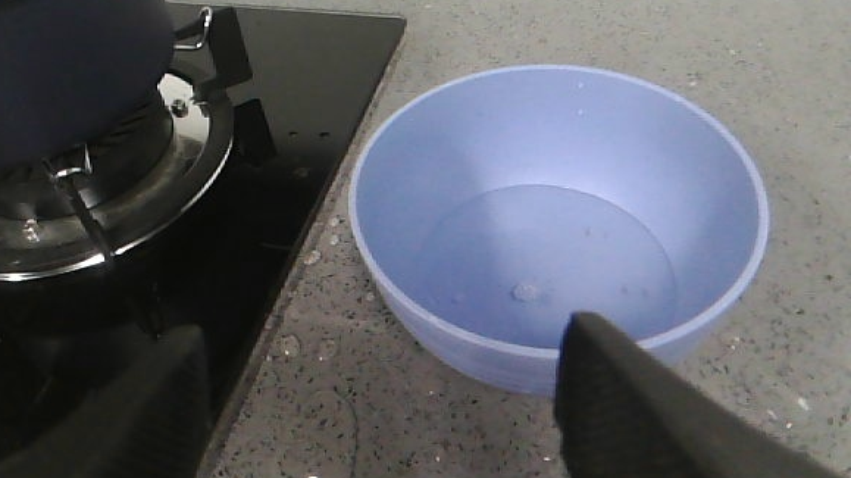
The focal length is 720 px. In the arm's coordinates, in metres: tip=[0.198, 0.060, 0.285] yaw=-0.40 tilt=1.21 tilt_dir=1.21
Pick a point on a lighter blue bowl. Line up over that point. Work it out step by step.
Lighter blue bowl: at (525, 197)
Where the gripper would land: below the picture
Offset right in the picture ~ 0.050 m
Offset up in the picture ~ 0.175 m
Picture right, in the arm's axes = (cos(yaw), sin(yaw)) = (cos(-0.40), sin(-0.40)) = (0.921, -0.389)
Picture up, in the arm's axes = (-sin(yaw), cos(yaw)) = (0.389, 0.921)
Move = offset right * picture right + offset up * picture up = 0.050 * (0.921, -0.389) + 0.175 * (0.389, 0.921) = (0.114, 0.142) m
New position = tip + move = (0.198, 0.060) + (0.114, 0.142) = (0.312, 0.202) m
Length of the move = sqrt(0.114**2 + 0.142**2) = 0.182 m
Lined up to begin with (within 0.02 m)? 0.182 >= 0.02, so no
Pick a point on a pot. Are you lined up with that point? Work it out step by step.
Pot: at (43, 37)
Where the gripper would land: below the picture
Offset right in the picture ~ -0.136 m
Offset up in the picture ~ 0.185 m
Picture right, in the arm's axes = (cos(yaw), sin(yaw)) = (cos(-0.40), sin(-0.40)) = (0.921, -0.389)
Picture up, in the arm's axes = (-sin(yaw), cos(yaw)) = (0.389, 0.921)
Move = offset right * picture right + offset up * picture up = -0.136 * (0.921, -0.389) + 0.185 * (0.389, 0.921) = (-0.053, 0.223) m
New position = tip + move = (0.198, 0.060) + (-0.053, 0.223) = (0.145, 0.283) m
Length of the move = sqrt((-0.053)**2 + 0.223**2) = 0.229 m
Lined up (within 0.02 m)? 0.229 >= 0.02, so no
